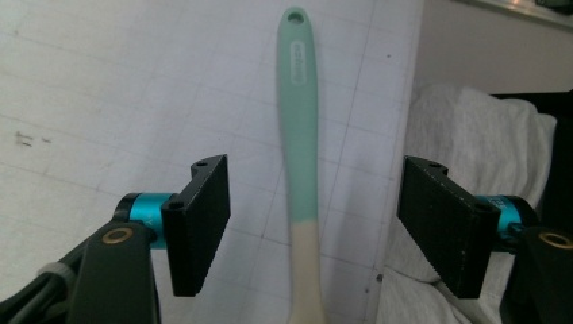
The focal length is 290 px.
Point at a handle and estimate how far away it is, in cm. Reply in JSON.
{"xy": [299, 135], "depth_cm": 13.3}
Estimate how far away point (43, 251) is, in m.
0.12
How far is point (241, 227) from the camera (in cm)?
12.2
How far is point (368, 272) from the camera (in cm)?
11.9
